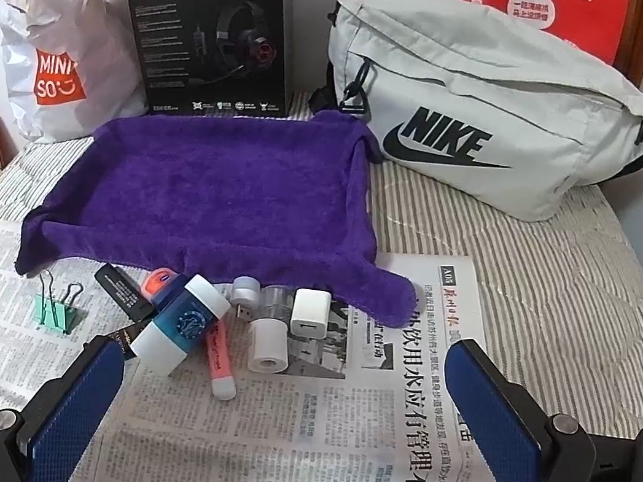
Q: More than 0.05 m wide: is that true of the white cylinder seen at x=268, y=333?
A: no
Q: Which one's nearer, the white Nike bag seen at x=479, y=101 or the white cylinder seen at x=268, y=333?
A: The white cylinder is closest.
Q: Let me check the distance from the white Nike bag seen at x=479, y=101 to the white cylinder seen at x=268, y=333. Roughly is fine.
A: They're about 12 in apart.
